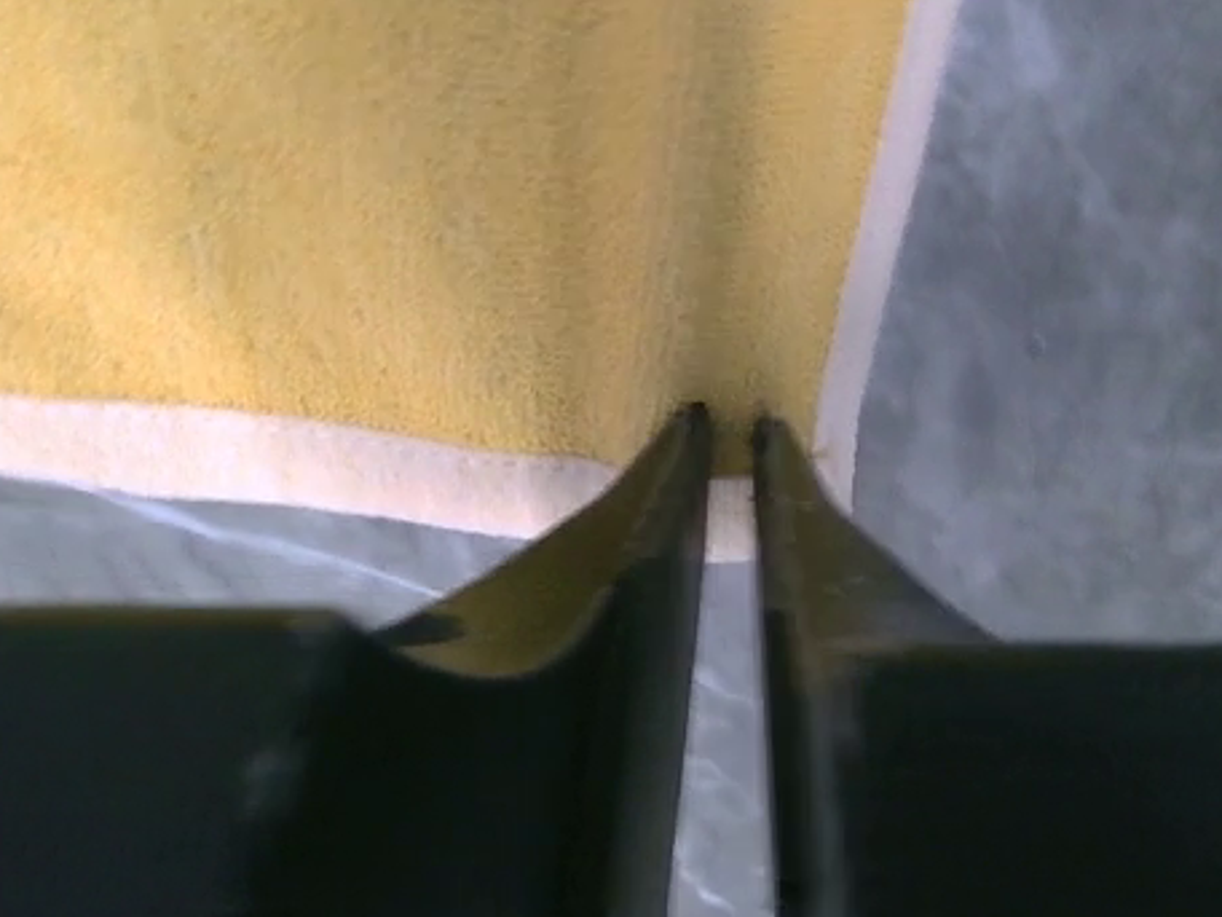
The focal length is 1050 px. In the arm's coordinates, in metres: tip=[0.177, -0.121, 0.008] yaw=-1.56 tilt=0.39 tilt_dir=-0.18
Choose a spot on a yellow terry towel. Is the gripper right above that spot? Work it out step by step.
Yellow terry towel: at (432, 46)
Going straight down, the gripper lands at: (728, 426)
Offset right in the picture ≈ -0.033 m
Offset up in the picture ≈ 0.055 m
Picture right, in the arm's axes = (cos(yaw), sin(yaw)) = (cos(-1.56), sin(-1.56)) = (0.011, -1.000)
Picture up, in the arm's axes = (-sin(yaw), cos(yaw)) = (1.000, 0.011)
Move = offset right × picture right + offset up × picture up = -0.033 × (0.011, -1.000) + 0.055 × (1.000, 0.011) = (0.055, 0.034) m
New position = tip + move = (0.177, -0.121) + (0.055, 0.034) = (0.232, -0.087) m
Distance to move = √(0.055² + 0.034²) = 0.065 m
Lined up (within 0.02 m)? 0.065 ≥ 0.02, so no
